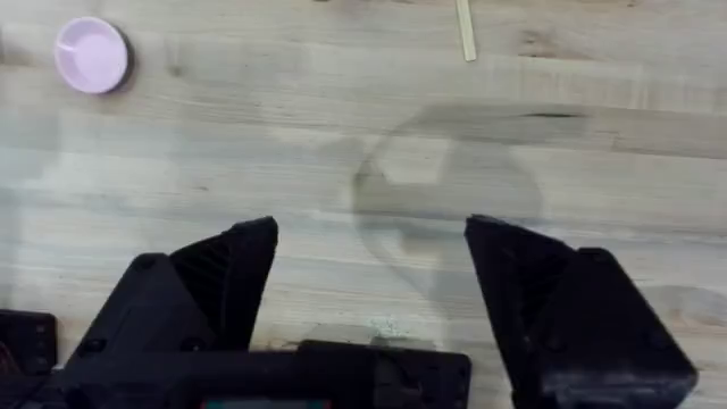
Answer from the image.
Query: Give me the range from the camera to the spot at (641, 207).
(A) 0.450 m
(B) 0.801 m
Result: A
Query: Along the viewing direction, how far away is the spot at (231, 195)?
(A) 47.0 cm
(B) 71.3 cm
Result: A
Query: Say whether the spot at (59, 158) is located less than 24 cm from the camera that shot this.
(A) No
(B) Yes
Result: A
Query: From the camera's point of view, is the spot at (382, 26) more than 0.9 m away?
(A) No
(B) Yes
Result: A
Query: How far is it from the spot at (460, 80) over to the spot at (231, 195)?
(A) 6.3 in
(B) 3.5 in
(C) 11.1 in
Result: C
